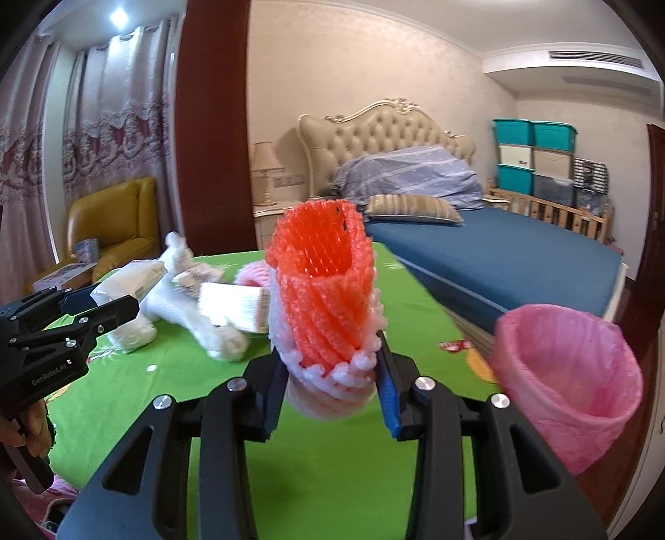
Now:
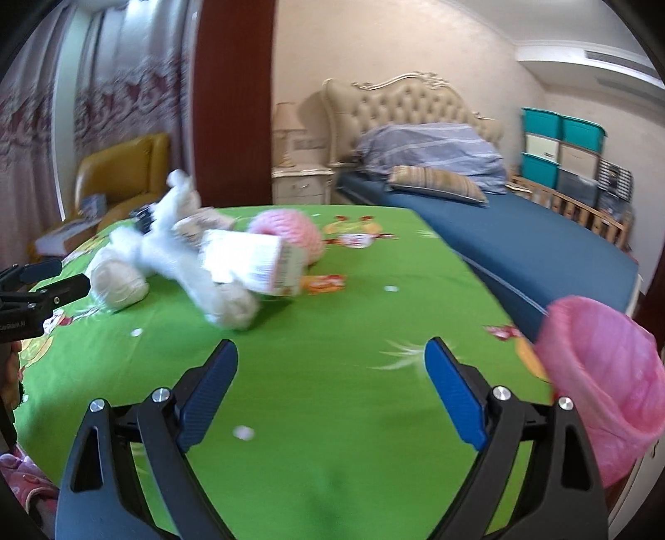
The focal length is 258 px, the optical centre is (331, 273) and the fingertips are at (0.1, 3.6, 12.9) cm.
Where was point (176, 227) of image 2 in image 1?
[176, 279]
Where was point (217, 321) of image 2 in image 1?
[218, 355]
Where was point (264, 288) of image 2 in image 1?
[252, 328]
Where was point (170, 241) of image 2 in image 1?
[172, 292]
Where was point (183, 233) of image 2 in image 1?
[182, 285]
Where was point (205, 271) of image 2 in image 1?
[205, 316]
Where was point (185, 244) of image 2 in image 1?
[185, 293]
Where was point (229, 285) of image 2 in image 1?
[224, 327]
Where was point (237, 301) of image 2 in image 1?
[233, 339]
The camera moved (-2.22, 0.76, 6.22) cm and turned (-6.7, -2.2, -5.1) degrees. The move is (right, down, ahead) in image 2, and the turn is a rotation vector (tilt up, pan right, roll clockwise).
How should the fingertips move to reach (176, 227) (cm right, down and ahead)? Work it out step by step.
In image 1: (176, 279)
Lens distortion: too large to triangulate
Depth ≈ 25.7 cm
Right of the camera ≈ -18.0 cm
Down from the camera ≈ -5.4 cm
Offset = (right, down, depth) − fingertips = (-18.0, -5.4, 25.7) − (0.1, 3.6, 12.9) = (-18.1, -9.0, 12.8) cm
Would the fingertips close on that exact spot? no
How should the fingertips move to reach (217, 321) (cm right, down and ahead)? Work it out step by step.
In image 1: (218, 355)
Lens distortion: too large to triangulate
Depth ≈ 19.4 cm
Right of the camera ≈ -9.4 cm
Down from the camera ≈ 3.9 cm
Offset = (right, down, depth) − fingertips = (-9.4, 3.9, 19.4) − (0.1, 3.6, 12.9) = (-9.5, 0.3, 6.5) cm
Would the fingertips close on that exact spot? no
